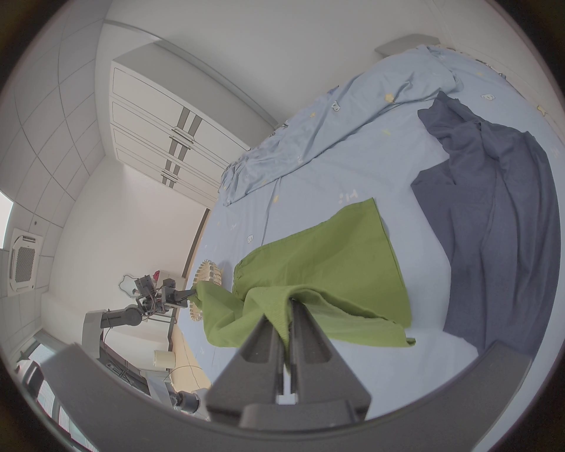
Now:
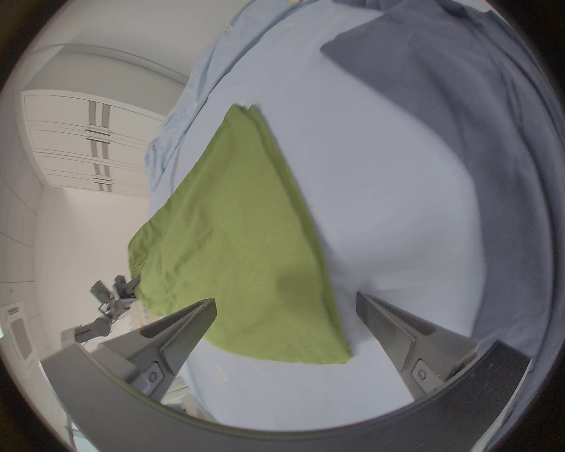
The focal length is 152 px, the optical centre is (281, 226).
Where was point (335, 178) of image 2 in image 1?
[405, 257]
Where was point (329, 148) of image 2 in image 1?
[405, 244]
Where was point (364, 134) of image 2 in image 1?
[420, 242]
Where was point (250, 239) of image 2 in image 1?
[360, 275]
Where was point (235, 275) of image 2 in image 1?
[346, 291]
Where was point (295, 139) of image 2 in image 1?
[390, 234]
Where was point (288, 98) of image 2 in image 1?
[388, 207]
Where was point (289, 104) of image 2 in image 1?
[388, 211]
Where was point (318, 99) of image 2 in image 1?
[404, 216]
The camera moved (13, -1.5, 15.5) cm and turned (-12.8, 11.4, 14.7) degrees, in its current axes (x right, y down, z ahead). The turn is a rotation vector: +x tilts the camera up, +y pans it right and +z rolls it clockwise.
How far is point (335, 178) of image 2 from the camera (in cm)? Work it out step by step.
Same point in image 1: (405, 257)
Lens distortion: too large to triangulate
Estimated depth ≈ 9.7 cm
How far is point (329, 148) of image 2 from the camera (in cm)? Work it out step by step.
Same point in image 1: (405, 244)
Lens distortion: too large to triangulate
Estimated depth ≈ 10.0 cm
